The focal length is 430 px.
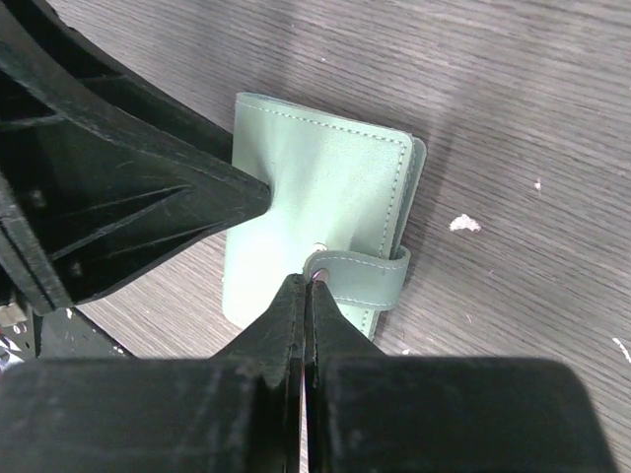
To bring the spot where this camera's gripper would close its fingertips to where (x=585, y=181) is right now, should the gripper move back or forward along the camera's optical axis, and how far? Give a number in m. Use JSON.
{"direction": "back", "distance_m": 0.020}

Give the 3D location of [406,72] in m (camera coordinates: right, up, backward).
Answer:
(0.031, 0.056, -0.146)

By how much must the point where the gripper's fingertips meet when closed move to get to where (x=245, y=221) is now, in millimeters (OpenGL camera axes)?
(-25, 24, -21)

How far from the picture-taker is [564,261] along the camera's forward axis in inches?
5.50

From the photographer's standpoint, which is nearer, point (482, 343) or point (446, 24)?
point (446, 24)

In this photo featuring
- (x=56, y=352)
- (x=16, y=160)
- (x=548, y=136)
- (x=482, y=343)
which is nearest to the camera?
(x=16, y=160)

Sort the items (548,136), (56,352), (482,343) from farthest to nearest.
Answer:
1. (56,352)
2. (482,343)
3. (548,136)

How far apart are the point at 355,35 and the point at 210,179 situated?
0.236 feet

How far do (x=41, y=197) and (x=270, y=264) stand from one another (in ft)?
0.289

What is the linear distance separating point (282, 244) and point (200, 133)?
55 mm

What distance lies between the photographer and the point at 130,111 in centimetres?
14.8

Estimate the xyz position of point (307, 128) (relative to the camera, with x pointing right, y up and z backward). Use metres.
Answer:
(-0.003, 0.039, -0.152)

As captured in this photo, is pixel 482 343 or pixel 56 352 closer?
pixel 482 343

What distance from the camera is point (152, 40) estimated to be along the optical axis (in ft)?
0.647

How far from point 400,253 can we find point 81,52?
126 millimetres

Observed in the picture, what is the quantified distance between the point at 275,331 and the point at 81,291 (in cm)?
8.4

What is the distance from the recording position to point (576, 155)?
128 mm

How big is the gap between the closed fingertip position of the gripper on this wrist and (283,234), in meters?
0.032

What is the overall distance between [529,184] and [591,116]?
1.00 inches

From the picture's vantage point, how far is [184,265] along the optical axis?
23.8 centimetres

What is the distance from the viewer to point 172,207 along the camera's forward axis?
0.150 meters

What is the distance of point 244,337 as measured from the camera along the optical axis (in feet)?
0.296

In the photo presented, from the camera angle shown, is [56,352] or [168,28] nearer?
[168,28]

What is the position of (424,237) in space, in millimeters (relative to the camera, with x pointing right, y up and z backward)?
(41, -1, -161)

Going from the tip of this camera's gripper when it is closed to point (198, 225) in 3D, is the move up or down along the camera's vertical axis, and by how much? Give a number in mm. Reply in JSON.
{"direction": "up", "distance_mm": 22}

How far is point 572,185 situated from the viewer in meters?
0.132

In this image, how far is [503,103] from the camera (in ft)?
0.439
